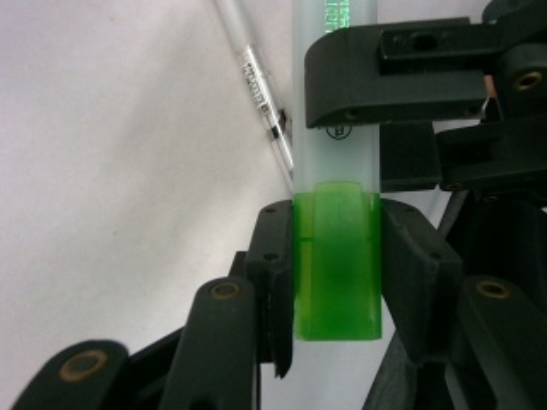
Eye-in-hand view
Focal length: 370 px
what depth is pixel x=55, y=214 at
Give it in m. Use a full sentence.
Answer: From the lens, pixel x=55, y=214 is about 0.161 m away.
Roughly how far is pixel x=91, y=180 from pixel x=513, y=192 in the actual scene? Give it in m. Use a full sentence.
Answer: The actual distance between pixel x=91, y=180 and pixel x=513, y=192 is close to 0.169 m.
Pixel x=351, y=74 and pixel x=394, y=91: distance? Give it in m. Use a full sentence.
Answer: The straight-line distance between pixel x=351, y=74 and pixel x=394, y=91 is 0.009 m.
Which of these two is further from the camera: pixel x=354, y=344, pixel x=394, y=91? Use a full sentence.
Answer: Looking at pixel x=354, y=344 and pixel x=394, y=91, the one further back is pixel x=354, y=344.
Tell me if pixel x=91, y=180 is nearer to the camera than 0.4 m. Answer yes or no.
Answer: Yes
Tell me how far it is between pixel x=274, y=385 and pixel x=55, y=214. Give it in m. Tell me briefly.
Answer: Straight-line distance, pixel x=274, y=385 to pixel x=55, y=214: 0.123 m.
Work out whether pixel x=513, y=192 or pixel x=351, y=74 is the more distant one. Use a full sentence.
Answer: In terms of distance to the camera, between pixel x=513, y=192 and pixel x=351, y=74 the larger belongs to pixel x=513, y=192.
